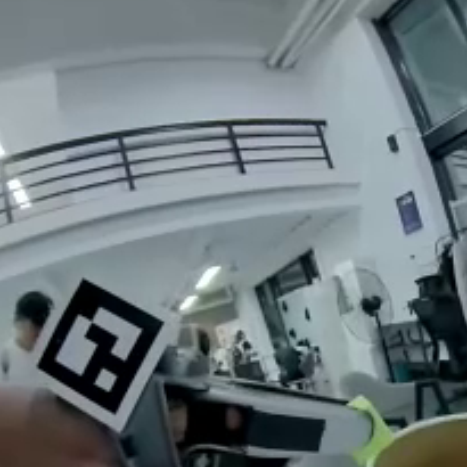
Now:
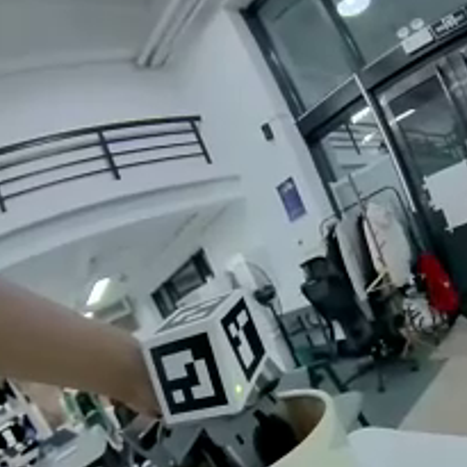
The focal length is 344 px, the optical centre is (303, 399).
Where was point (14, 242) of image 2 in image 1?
[140, 219]
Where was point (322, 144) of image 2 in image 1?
[445, 161]
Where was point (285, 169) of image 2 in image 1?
[407, 182]
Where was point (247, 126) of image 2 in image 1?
[372, 135]
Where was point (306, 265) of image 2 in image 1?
[421, 281]
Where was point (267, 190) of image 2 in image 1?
[386, 201]
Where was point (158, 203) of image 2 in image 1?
[278, 201]
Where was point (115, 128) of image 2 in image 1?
[243, 124]
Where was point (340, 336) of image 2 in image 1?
[444, 356]
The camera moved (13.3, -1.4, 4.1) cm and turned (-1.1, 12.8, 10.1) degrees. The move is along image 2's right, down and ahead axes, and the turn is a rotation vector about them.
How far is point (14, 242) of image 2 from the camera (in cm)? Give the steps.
In image 1: (140, 219)
Lens distortion: too large to triangulate
Estimated depth ≈ 242.2 cm
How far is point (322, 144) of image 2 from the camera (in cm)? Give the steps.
In image 1: (445, 161)
Lens distortion: too large to triangulate
Estimated depth ≈ 335.3 cm
